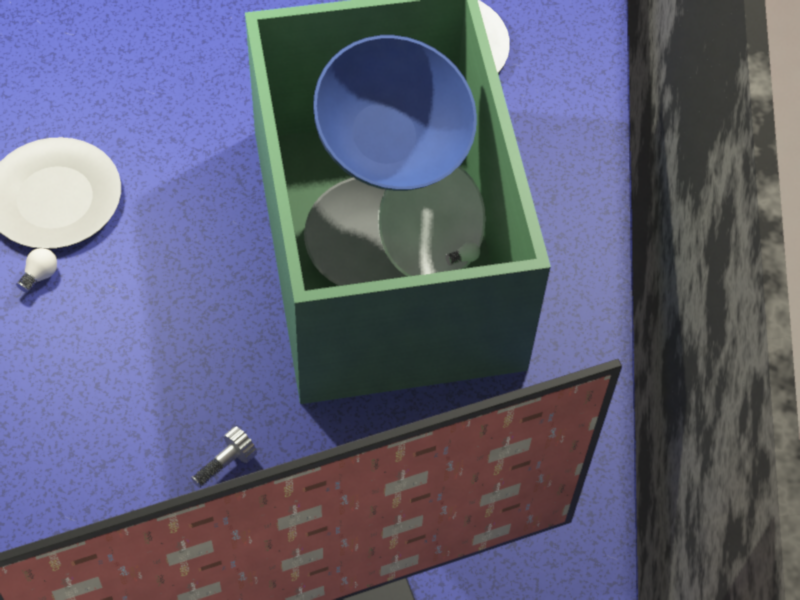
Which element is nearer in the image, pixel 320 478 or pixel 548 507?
pixel 320 478

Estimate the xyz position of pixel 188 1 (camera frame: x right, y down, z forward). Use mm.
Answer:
(-275, -389, 1996)

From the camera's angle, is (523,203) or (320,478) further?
(523,203)

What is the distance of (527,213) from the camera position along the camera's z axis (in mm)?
1575

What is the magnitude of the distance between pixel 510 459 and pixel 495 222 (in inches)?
19.78

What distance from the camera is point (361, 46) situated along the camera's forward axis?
166.7 cm

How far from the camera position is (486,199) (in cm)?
177.4

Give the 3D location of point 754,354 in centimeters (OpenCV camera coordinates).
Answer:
(29.8, 4.6, 128.9)

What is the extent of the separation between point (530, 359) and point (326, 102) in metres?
0.36

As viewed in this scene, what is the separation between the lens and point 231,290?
1773mm

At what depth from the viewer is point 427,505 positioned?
131.0 cm

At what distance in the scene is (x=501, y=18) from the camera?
2.00 m

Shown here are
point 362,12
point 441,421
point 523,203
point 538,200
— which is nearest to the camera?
point 441,421

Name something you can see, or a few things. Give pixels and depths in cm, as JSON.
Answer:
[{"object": "bowl", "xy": [431, 223], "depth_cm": 175.8}]

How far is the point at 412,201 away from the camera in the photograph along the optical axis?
174.3 cm

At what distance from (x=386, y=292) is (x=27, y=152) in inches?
22.34

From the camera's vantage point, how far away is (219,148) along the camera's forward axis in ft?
6.16

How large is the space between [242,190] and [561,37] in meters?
0.47
